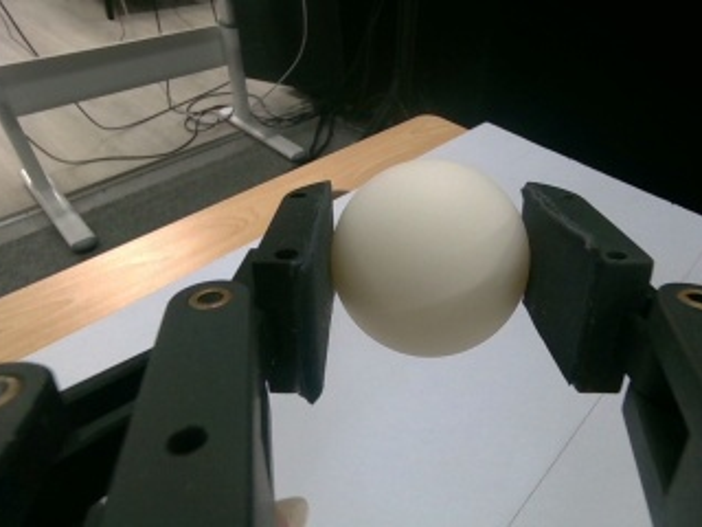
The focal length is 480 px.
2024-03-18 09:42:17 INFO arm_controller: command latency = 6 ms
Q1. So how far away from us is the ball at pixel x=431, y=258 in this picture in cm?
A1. I'd say 9.9 centimetres.

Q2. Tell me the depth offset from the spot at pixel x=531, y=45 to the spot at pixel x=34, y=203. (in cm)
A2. That's about 41.6 centimetres.

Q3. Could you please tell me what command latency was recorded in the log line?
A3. 6 ms

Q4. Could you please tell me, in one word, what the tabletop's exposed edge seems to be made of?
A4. Wood

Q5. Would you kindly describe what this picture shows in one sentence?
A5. A black two-fingered gripper holds a smooth, round, off-white object above a table with a pale covering, with a metal desk frame and loose cables on the floor in the background.

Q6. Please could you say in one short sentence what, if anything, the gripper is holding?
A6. The gripper is holding a smooth, off-white ball-like object.

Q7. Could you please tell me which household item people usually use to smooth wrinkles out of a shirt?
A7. A clothes iron

